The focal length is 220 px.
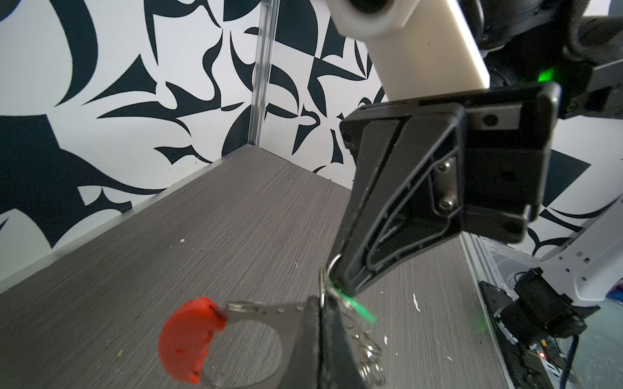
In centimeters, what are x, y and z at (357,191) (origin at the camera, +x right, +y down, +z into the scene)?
(1.8, 0.2, 10.0)

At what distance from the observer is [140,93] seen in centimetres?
38.1

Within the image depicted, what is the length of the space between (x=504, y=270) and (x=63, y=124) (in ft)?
3.13

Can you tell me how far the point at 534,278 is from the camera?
1.236 ft

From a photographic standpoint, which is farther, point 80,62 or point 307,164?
point 307,164

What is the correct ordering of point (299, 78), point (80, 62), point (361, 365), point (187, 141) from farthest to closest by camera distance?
1. point (299, 78)
2. point (187, 141)
3. point (80, 62)
4. point (361, 365)

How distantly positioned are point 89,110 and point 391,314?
0.58 m

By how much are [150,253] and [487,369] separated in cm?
60.5

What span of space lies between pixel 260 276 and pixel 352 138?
0.33m

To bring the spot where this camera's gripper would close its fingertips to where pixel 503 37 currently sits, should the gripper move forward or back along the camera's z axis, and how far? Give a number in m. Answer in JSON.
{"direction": "forward", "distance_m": 0.037}

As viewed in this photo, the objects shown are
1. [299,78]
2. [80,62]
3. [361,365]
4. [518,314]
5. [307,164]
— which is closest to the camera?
[361,365]

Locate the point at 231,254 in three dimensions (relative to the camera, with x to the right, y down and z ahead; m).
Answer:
(-0.159, 0.117, 0.405)

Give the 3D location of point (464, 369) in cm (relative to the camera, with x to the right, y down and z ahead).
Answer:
(24.7, 28.7, 36.5)

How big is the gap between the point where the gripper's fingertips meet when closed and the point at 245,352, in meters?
0.27

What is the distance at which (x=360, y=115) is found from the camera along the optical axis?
133mm

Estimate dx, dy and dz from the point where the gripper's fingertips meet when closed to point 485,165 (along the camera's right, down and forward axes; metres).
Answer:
(0.080, -0.060, 0.009)

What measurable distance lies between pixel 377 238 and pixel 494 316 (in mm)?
553

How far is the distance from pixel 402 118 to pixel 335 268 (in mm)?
76

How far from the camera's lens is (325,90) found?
0.64m

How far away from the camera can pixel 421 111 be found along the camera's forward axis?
105 millimetres

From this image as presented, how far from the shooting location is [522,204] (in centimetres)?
10.2

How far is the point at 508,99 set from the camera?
0.09 metres

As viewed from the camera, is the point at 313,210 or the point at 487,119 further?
the point at 313,210

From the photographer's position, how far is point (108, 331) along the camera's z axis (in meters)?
0.27

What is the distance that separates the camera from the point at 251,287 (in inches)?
14.41

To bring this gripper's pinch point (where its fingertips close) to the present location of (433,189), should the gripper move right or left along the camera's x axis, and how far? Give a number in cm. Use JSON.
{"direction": "right", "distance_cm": 5.7}

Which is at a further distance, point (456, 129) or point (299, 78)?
point (299, 78)
